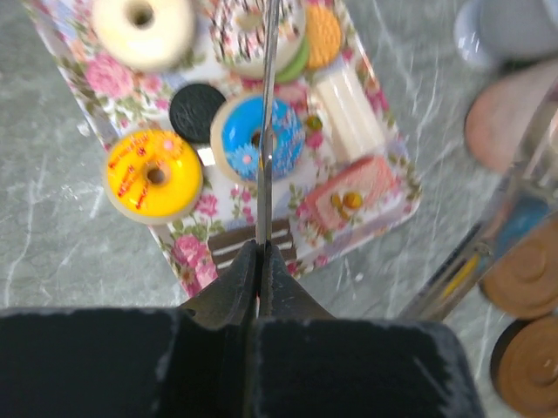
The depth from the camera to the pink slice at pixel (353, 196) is 9.7 in.
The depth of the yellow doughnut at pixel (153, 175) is 9.7 in.
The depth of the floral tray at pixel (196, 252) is 11.0 in.
